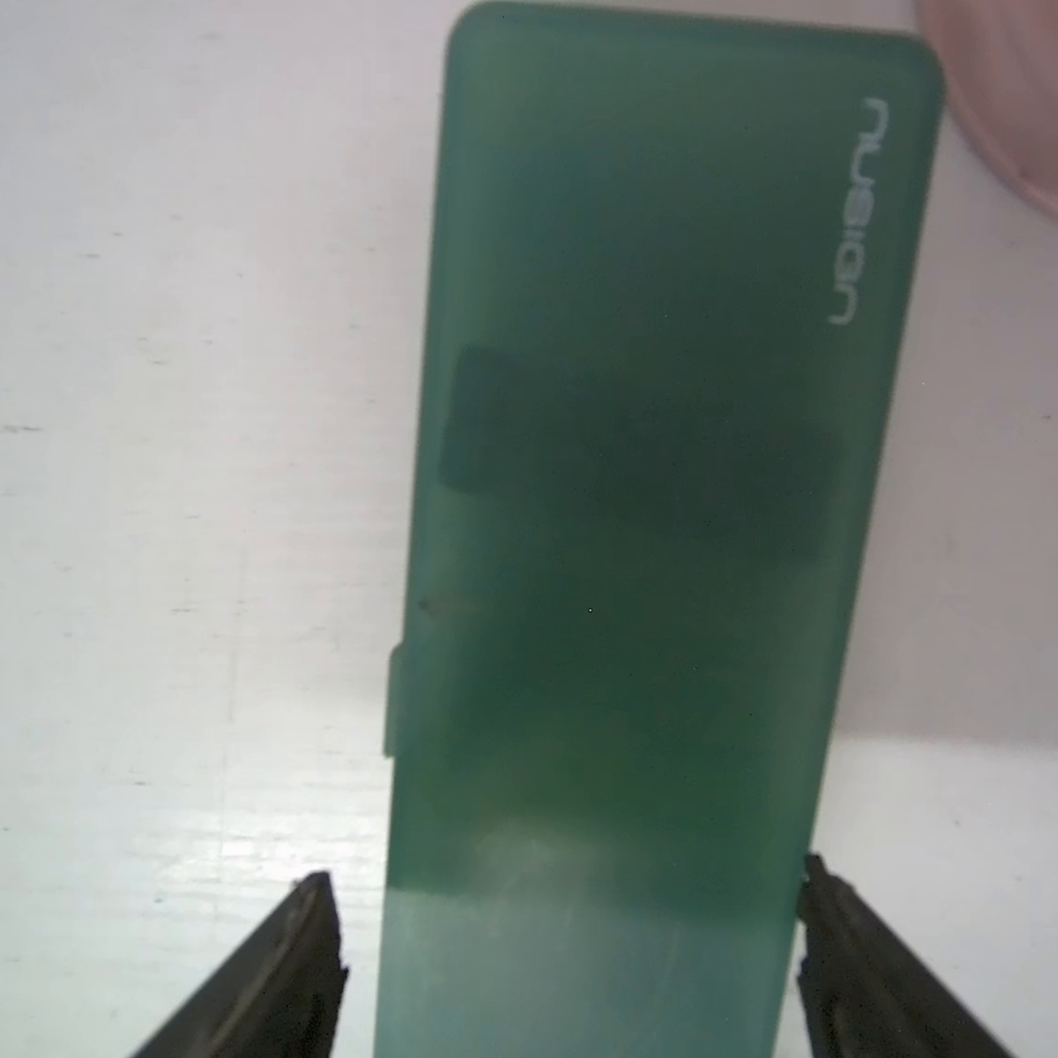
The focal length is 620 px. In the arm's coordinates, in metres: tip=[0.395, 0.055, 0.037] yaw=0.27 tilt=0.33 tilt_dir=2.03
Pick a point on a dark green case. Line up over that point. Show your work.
Dark green case: at (680, 172)
Spot straight below the gripper: (568, 801)
Error right in the image ≈ 0.016 m
Error up in the image ≈ 0.102 m
Image right, in the arm's axes = (cos(yaw), sin(yaw)) = (cos(0.27), sin(0.27)) = (0.964, 0.267)
Image up, in the arm's axes = (-sin(yaw), cos(yaw)) = (-0.267, 0.964)
Move = error right · image right + error up · image up = 0.016 · (0.964, 0.267) + 0.102 · (-0.267, 0.964) = (-0.012, 0.103) m
Target = tip + move = (0.395, 0.055) + (-0.012, 0.103) = (0.383, 0.158) m
Length of the move = √((-0.012)² + 0.103²) = 0.104 m
Lined up already (within 0.02 m)? 0.104 ≥ 0.02, so no
